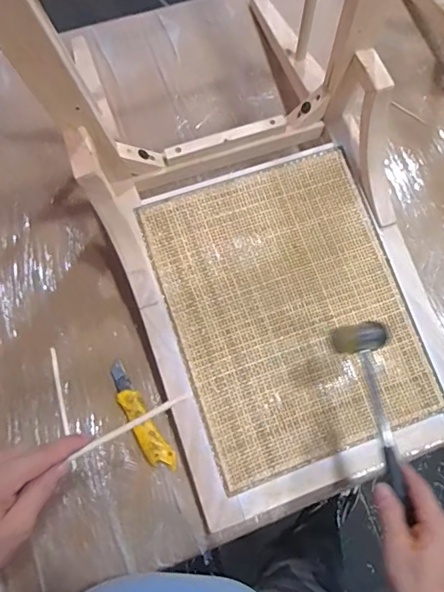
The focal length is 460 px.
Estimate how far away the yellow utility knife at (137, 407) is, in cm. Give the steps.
Opposite edges: (111, 367), (172, 471)
True size parallel to the image plane: about 18.2 cm
Apparent size = sqrt((172 - 111)^2 + (471 - 367)^2) = 121 px
Depth = focal length * true size / apparent size = 460 * 18.2 / 121 = 69.2 cm
